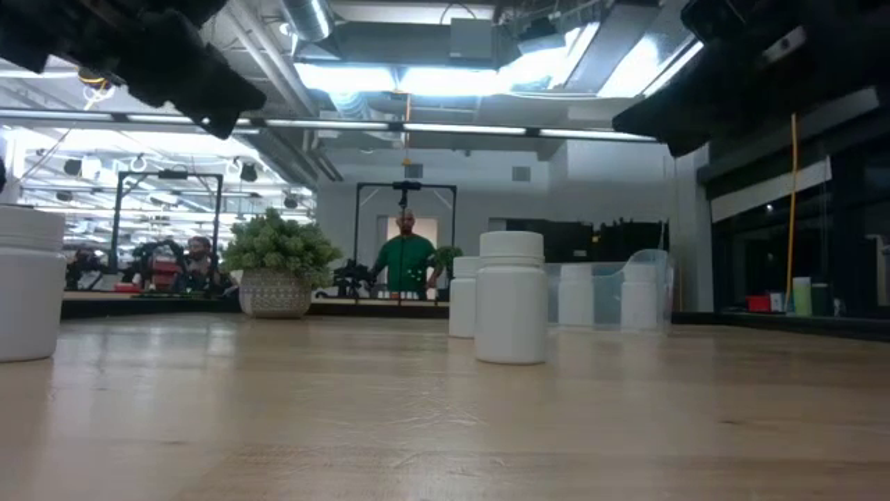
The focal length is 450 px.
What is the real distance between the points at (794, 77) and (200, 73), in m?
0.392
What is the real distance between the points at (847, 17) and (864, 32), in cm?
1.7
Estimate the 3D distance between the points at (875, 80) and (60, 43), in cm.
53.0
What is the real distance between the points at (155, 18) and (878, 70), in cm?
49.7
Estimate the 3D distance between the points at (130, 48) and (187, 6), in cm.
7.6
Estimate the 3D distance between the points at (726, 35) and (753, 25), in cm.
3.0
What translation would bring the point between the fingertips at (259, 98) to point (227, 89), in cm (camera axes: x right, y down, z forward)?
-2.0, -0.3, -0.8
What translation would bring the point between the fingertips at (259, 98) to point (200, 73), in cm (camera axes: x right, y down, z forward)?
-3.8, -1.5, -0.9
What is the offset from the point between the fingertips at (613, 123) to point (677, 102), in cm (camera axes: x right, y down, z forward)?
4.0, -1.1, -1.5
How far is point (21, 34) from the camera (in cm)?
34.1
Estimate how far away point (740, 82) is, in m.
0.303
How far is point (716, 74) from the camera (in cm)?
30.8
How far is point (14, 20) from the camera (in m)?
0.334
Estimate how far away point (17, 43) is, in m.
0.352
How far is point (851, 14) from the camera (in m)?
0.316
